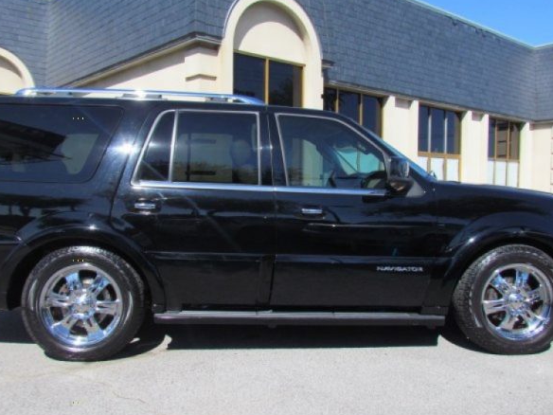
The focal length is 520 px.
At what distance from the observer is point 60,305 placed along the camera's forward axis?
12.9ft

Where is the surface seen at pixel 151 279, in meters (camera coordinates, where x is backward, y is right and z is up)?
(-3.96, -0.97, -0.55)

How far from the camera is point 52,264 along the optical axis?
3878 mm

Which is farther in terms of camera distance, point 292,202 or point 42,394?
point 292,202

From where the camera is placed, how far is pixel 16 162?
3999 mm

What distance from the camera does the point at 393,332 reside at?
192 inches

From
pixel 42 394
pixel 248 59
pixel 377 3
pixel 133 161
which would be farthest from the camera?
pixel 377 3

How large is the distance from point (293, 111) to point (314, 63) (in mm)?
6820

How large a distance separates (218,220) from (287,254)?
0.60 m

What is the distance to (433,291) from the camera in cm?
415

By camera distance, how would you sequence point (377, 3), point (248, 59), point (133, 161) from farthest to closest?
point (377, 3), point (248, 59), point (133, 161)

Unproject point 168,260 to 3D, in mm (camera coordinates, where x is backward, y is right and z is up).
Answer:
(-3955, -837, -406)

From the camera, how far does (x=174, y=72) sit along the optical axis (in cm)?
978

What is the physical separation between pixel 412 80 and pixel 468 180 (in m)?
4.08

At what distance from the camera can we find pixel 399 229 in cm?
411

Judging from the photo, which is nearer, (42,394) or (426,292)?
(42,394)

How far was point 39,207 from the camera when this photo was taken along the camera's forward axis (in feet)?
12.8

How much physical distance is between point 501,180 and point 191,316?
56.1 feet

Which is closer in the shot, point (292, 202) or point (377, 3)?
point (292, 202)

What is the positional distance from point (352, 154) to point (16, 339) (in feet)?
10.9

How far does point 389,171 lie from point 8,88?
13.2 metres

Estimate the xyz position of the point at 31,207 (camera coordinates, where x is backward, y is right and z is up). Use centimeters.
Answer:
(-389, -187, 0)

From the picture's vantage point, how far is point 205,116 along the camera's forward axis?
13.8ft
